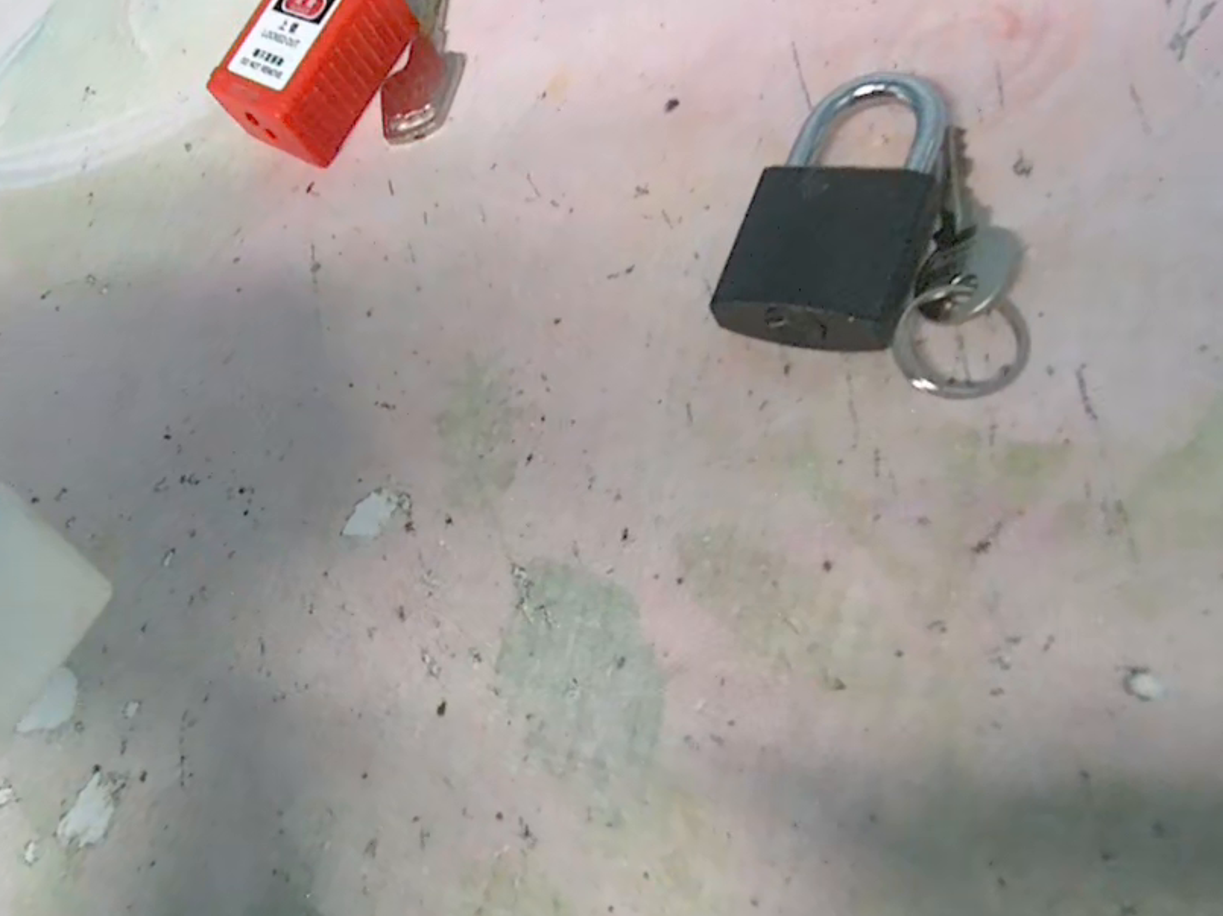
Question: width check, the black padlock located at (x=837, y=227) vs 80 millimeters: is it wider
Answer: no

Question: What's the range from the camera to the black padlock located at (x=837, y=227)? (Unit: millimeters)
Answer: ~180 millimeters

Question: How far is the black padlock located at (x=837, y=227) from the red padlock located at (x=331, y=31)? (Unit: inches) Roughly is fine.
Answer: ~6 inches

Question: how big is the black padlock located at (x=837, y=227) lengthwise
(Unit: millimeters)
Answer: ~53 millimeters

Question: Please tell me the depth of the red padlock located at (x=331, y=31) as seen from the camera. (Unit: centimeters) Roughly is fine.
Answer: ~26 centimeters

